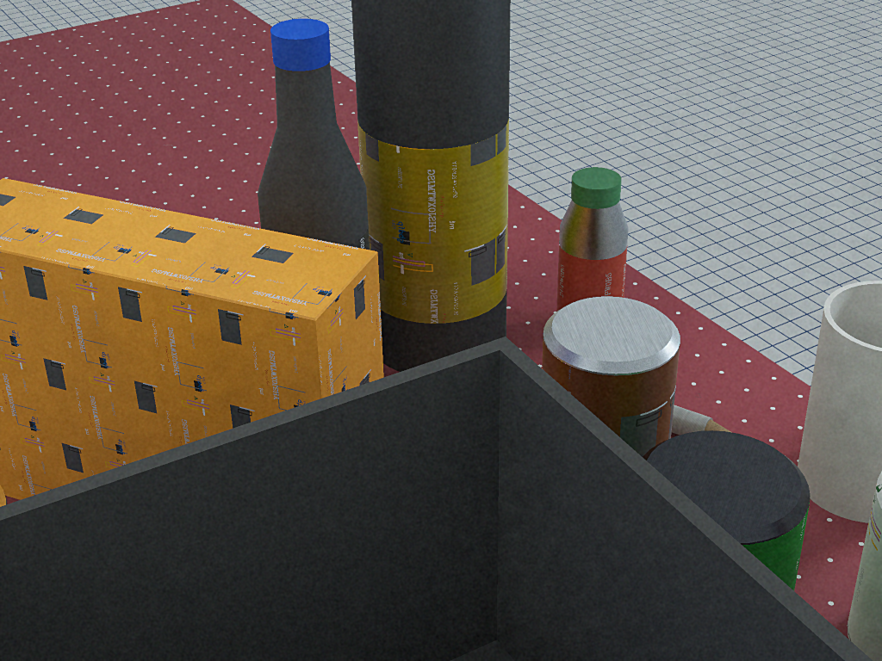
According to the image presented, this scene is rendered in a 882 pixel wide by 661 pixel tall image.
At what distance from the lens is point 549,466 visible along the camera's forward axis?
1.773 feet

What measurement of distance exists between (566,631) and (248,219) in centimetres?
52.2

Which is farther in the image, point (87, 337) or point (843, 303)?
point (843, 303)

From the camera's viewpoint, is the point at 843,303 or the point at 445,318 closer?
the point at 843,303

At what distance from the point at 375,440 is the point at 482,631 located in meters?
0.14

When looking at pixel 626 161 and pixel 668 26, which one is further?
pixel 668 26

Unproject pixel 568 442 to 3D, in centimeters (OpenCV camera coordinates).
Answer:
(5.0, 4.4, 52.0)

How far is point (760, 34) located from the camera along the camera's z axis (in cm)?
375.7

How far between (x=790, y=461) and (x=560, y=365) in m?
0.12

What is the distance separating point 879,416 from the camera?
67.3 centimetres

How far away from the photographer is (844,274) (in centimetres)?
266.3

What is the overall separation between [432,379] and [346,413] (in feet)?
0.13

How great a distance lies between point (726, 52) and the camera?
365.4 cm

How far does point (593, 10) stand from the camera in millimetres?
3940

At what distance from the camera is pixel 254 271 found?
24.33 inches

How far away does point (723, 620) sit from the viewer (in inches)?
18.07

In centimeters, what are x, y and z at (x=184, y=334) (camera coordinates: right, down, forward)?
(-11.8, 0.2, 61.9)

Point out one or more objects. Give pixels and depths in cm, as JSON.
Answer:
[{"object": "bottle", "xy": [593, 238], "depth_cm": 80.9}]
